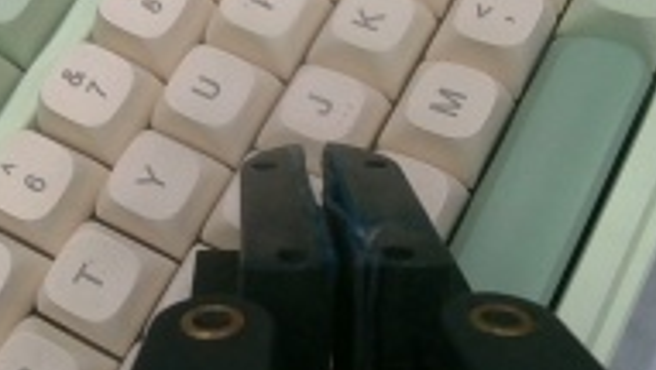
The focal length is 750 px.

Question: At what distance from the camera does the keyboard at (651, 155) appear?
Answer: 127 millimeters

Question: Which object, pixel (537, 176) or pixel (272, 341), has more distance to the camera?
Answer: Pixel (537, 176)

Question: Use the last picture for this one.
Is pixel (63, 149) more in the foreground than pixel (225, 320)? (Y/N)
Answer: N

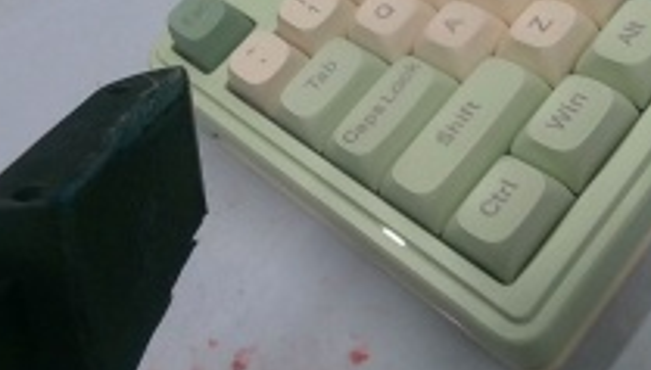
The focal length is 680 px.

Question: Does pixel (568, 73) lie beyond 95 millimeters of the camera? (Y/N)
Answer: Y

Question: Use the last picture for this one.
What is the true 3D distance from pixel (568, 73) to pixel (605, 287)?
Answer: 47 millimeters

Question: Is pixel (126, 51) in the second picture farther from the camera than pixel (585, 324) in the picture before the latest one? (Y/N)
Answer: Y

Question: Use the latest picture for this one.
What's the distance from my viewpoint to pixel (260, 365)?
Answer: 172 millimeters

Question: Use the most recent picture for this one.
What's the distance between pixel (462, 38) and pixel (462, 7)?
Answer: 10 millimeters

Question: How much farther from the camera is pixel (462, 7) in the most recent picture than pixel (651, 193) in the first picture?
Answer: 33 millimeters

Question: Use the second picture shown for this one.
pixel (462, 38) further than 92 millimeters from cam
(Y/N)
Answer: Y

